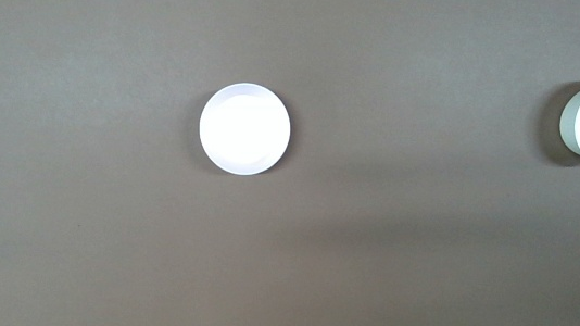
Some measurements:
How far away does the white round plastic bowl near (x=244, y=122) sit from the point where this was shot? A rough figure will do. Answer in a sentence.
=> Its depth is about 586mm.
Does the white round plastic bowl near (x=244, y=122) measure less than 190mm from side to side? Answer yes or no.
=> Yes
